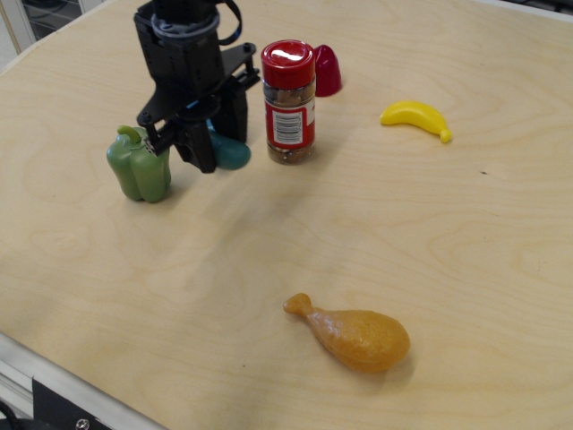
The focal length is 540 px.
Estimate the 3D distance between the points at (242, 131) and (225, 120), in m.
0.015
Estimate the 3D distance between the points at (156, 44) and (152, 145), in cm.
6.2
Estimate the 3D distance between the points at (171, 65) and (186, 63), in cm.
1.8
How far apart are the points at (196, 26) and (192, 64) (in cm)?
2.5
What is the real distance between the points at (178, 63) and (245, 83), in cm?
5.7
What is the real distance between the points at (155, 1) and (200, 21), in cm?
2.7
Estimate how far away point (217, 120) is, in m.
0.405
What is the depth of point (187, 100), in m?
0.343
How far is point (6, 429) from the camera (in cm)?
25.0
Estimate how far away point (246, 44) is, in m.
0.379
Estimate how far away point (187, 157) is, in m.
0.396
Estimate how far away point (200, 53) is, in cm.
32.9
